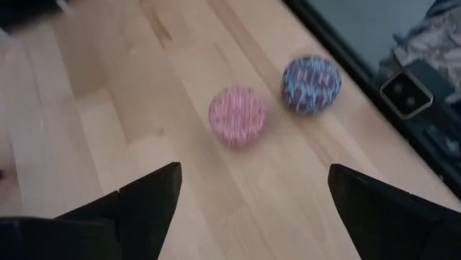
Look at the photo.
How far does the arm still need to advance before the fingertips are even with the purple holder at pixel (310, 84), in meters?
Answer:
Close to 0.154 meters.
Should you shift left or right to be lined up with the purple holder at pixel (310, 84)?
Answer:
Right, I think.
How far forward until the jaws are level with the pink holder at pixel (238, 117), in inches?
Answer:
About 5.5 inches, forward only.
